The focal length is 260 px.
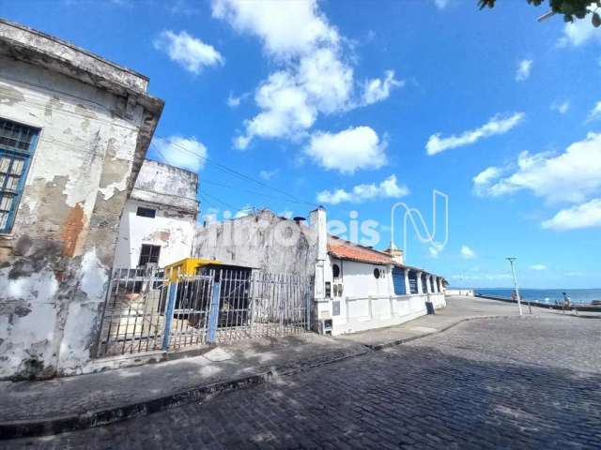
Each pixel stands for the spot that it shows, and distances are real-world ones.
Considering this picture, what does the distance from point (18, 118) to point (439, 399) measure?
10263 mm

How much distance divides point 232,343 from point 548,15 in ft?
30.6

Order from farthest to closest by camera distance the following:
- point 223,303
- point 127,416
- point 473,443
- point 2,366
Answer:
point 223,303, point 2,366, point 127,416, point 473,443

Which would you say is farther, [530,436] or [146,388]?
[146,388]

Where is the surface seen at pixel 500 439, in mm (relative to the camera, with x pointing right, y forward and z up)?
(2637, 3412, -2822)

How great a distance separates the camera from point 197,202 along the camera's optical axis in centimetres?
1936

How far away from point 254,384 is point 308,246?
685 centimetres

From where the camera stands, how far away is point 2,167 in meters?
5.55

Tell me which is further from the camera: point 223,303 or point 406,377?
point 223,303

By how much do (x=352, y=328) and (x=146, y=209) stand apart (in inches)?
578

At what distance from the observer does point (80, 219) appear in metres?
5.84

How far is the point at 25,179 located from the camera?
555cm

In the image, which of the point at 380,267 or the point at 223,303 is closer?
the point at 223,303

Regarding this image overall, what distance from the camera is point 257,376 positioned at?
5.49 metres

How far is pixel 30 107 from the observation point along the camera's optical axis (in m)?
5.80

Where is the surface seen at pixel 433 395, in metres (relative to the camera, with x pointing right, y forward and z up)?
(2.48, 4.83, -3.17)

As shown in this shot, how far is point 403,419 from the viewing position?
388 centimetres

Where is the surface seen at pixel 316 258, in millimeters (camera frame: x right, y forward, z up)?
(699, 11039, -1419)

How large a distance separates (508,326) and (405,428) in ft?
51.1

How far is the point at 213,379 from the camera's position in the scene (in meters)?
5.22

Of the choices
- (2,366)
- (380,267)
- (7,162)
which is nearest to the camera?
(2,366)

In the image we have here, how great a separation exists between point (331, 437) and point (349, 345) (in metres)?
5.63

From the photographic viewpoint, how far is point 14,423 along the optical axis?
11.2ft
